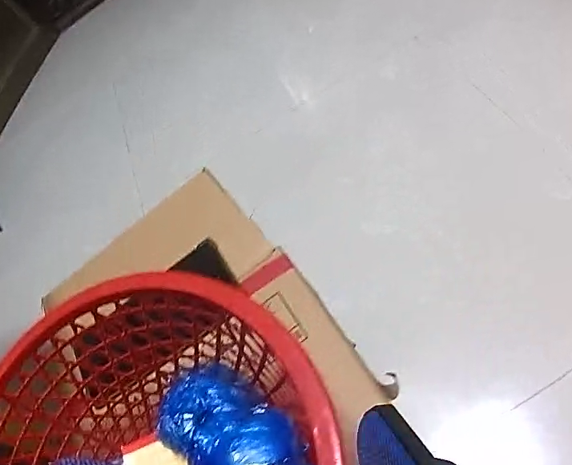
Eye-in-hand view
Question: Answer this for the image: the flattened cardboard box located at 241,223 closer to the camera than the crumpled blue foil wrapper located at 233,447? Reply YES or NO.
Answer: NO

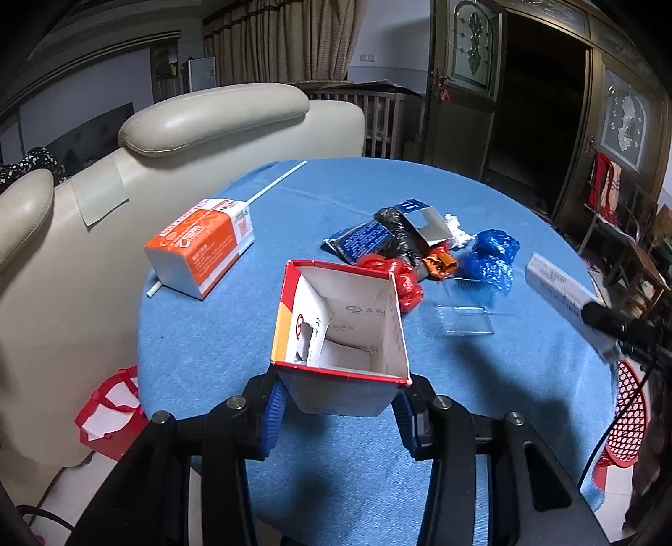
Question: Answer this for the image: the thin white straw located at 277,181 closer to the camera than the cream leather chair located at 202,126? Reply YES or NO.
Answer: NO

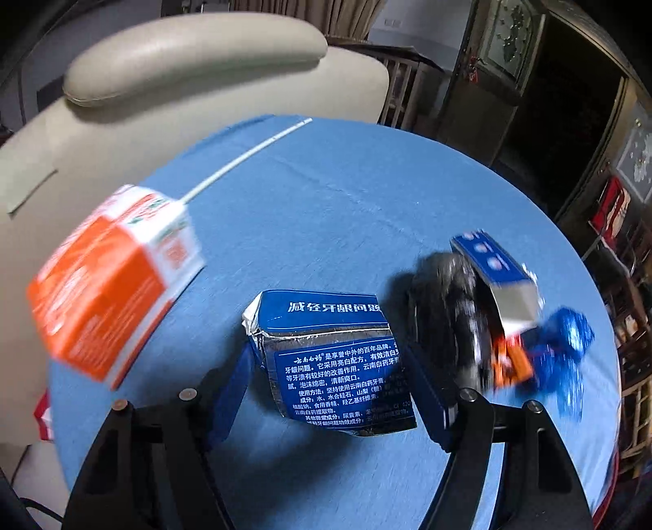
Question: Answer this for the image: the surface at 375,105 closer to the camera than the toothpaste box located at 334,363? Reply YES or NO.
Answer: NO

